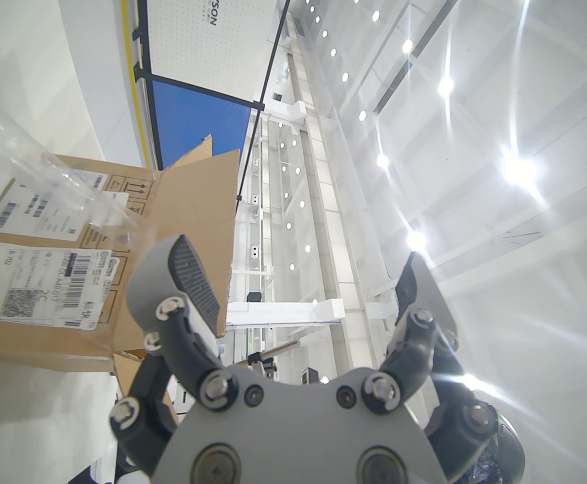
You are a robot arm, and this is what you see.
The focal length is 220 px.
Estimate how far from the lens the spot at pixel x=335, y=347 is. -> 5.24 metres
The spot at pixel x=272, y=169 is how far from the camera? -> 8.01 metres
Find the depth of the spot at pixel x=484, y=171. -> 3.24 metres
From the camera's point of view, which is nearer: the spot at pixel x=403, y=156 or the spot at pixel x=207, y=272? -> The spot at pixel x=207, y=272
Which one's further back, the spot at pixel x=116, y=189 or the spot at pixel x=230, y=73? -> The spot at pixel x=230, y=73
